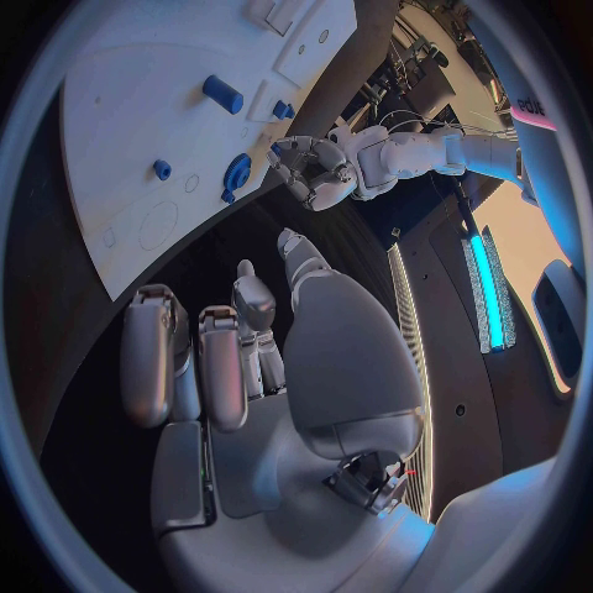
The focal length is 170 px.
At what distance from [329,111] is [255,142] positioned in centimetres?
39.0

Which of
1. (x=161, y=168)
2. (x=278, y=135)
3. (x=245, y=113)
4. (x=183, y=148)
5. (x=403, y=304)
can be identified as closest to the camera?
(x=161, y=168)

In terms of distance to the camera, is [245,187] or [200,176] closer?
[200,176]

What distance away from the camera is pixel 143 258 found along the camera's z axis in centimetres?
17.2

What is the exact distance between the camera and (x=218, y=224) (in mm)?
374

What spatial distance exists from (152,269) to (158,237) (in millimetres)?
68

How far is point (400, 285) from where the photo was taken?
8.338 feet

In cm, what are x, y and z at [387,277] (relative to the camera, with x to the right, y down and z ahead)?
(159.3, -24.8, 250.9)

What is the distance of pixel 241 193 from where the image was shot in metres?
0.351

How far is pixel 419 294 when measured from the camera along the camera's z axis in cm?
225.3

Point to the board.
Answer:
[148,100]

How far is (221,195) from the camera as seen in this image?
0.270 m

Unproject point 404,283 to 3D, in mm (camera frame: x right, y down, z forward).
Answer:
(1972, -173, 2522)

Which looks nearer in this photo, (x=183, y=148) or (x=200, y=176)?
(x=183, y=148)

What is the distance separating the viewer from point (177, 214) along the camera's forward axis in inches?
7.45

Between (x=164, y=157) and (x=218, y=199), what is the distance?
158mm

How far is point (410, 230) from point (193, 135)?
420.1 centimetres

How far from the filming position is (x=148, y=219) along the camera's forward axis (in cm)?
14.3
